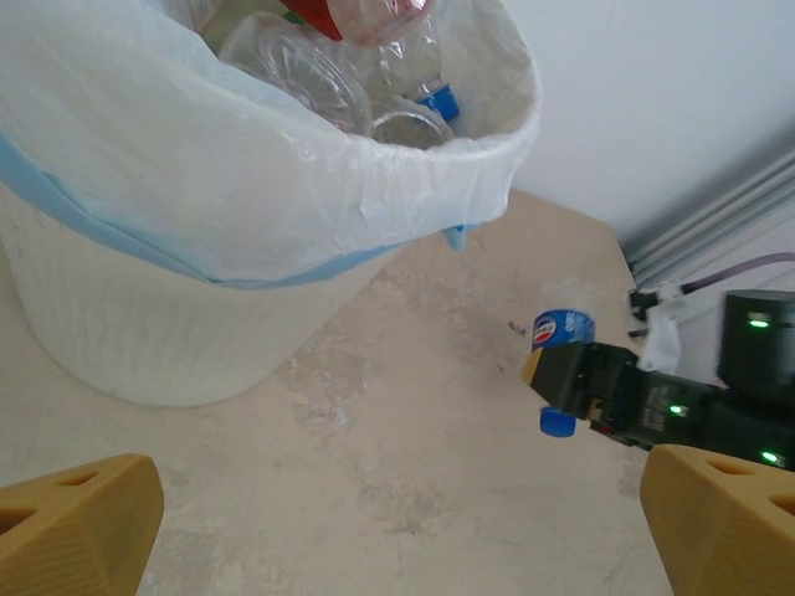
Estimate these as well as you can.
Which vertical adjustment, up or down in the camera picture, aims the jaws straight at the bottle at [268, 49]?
Up
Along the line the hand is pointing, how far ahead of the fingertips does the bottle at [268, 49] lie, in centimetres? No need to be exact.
12 cm
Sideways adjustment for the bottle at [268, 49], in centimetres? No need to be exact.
5 cm to the left
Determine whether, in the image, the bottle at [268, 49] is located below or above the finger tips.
Above
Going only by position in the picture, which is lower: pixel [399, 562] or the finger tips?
Pixel [399, 562]
